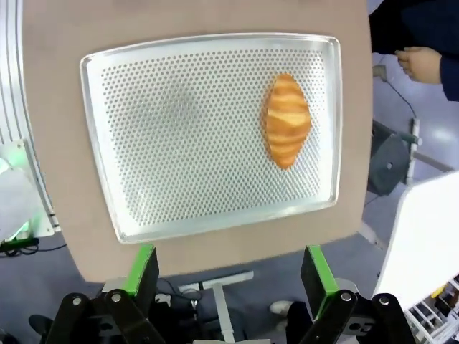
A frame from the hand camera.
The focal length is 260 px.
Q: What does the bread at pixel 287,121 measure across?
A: 6.7 cm or so.
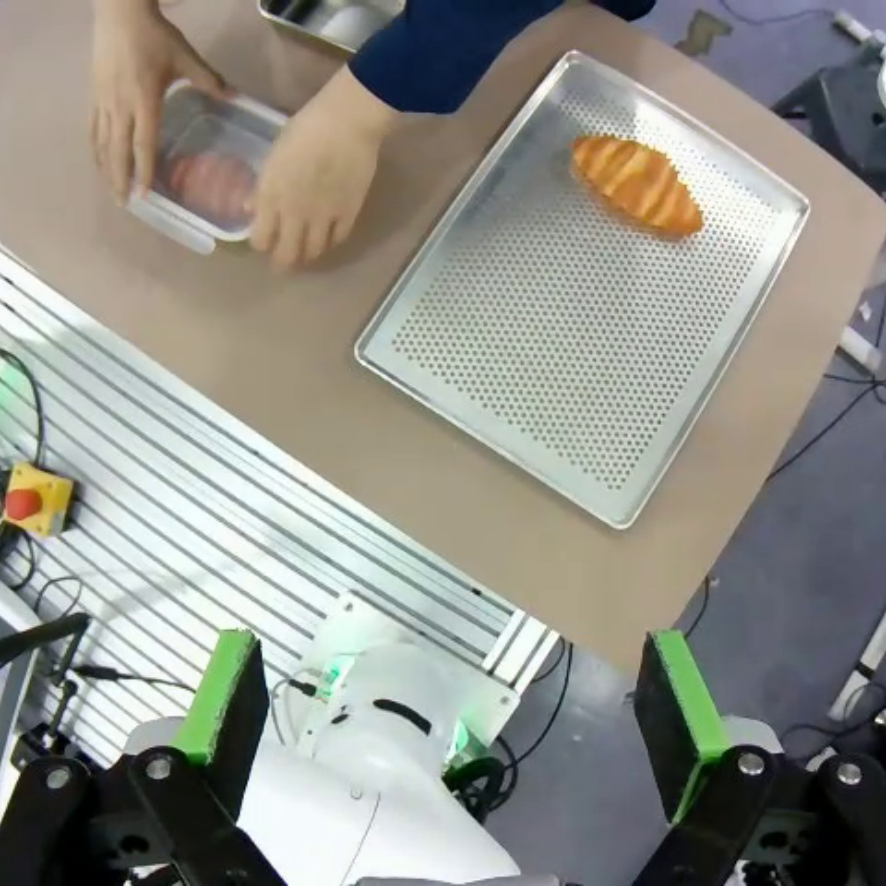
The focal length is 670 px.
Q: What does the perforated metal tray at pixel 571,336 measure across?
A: 30.6 cm or so.
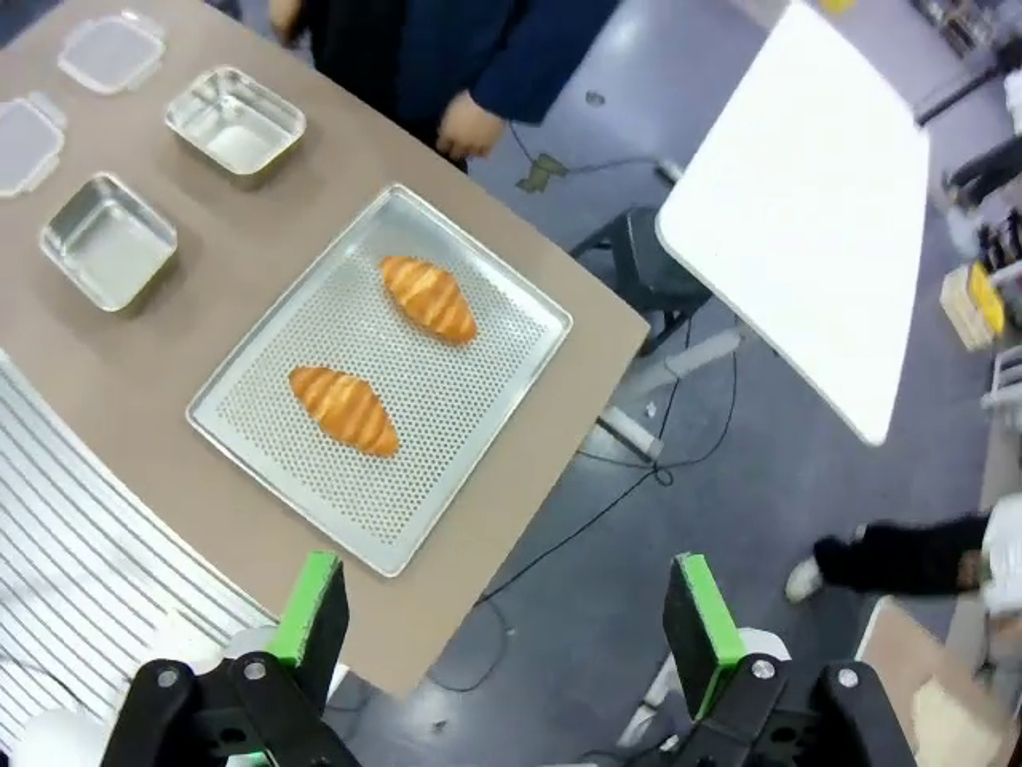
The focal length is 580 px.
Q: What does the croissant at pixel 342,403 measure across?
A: 7.1 cm or so.
